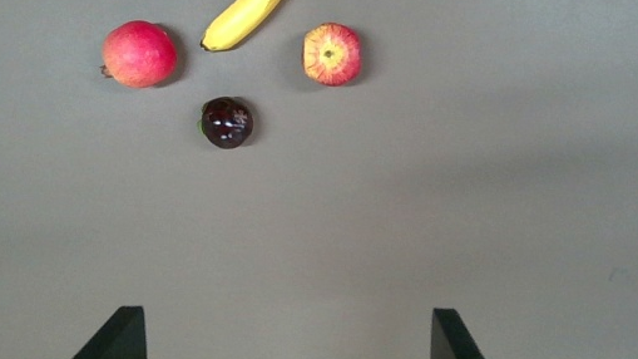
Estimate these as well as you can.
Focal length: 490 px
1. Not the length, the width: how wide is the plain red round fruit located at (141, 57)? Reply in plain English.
The plain red round fruit located at (141, 57): about 0.077 m.
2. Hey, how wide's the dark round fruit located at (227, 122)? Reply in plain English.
It measures about 0.061 m.
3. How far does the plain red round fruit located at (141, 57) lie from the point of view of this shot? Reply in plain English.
The depth is 0.532 m.
